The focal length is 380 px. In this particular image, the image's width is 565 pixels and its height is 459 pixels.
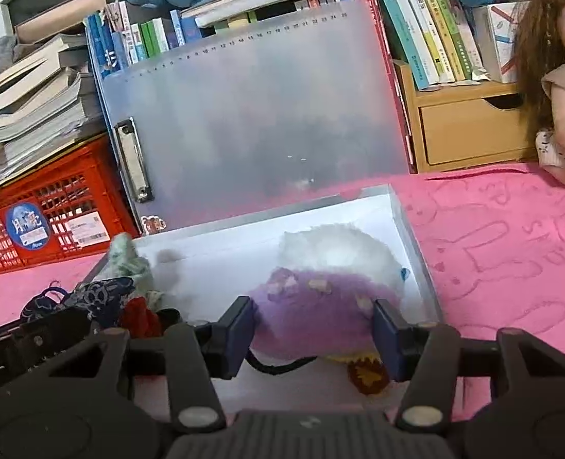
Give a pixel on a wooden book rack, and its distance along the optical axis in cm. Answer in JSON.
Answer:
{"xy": [470, 128], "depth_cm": 39.3}

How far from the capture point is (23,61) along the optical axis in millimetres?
375

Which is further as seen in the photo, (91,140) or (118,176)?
(118,176)

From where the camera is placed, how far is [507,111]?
1.235 feet

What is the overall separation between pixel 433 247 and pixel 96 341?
27.0 centimetres

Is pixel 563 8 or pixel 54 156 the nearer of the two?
pixel 563 8

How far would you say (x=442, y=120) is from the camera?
397 millimetres

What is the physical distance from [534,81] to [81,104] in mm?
521

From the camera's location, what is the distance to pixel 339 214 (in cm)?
35.8

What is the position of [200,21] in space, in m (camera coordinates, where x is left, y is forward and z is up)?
(0.101, 0.398, 0.242)

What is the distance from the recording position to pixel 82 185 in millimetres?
457

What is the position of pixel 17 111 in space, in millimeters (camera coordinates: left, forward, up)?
(361, 411, 153)

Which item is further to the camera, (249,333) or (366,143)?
(366,143)

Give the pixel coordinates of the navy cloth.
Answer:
(95, 298)

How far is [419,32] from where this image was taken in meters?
0.414

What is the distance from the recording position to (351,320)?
132mm

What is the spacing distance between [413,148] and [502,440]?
1.342ft

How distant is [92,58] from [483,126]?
1.572ft

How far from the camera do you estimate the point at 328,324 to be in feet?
0.438
